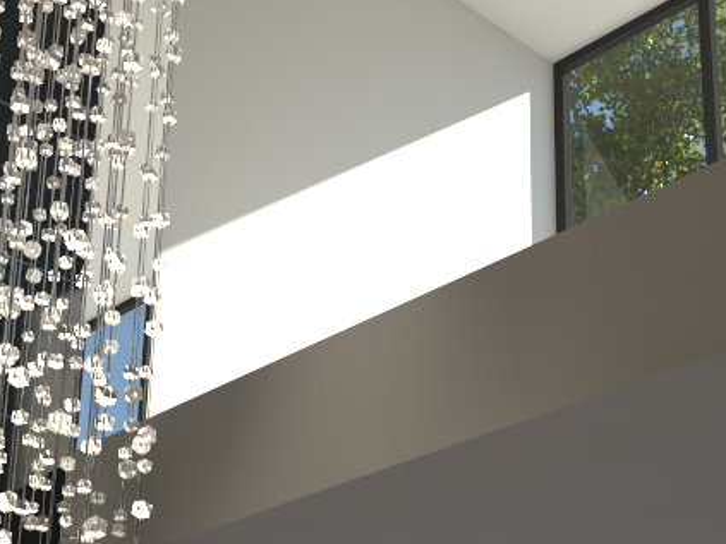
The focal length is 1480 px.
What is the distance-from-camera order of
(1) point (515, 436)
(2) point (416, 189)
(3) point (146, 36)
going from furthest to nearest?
(2) point (416, 189), (3) point (146, 36), (1) point (515, 436)

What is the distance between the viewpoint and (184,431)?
5.02m

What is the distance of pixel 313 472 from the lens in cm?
443

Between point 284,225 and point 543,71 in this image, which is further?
point 543,71

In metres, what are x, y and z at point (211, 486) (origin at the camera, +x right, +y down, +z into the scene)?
(-0.49, 0.70, 4.79)

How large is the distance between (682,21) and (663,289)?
153 inches

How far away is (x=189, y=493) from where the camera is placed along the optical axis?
4.88 meters

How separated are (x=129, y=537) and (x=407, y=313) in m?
1.37

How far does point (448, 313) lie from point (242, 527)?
3.46 ft

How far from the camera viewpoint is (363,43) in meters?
6.79

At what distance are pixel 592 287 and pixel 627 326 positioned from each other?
0.18 metres

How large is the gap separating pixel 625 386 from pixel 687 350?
193 millimetres

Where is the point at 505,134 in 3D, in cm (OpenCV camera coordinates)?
(69, -64, 734)

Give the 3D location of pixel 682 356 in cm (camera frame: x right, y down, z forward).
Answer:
(76, 20, 354)

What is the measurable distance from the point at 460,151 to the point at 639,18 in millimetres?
1190

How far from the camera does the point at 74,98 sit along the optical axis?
371cm

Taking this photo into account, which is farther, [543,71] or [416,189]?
[543,71]

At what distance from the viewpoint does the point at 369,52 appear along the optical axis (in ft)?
22.3

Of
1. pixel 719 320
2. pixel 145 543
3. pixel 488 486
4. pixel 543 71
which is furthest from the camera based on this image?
pixel 543 71

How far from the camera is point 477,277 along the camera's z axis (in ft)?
13.7

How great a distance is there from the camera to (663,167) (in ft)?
23.1

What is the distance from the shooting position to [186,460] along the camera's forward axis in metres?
4.95

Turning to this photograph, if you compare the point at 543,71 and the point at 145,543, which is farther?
the point at 543,71
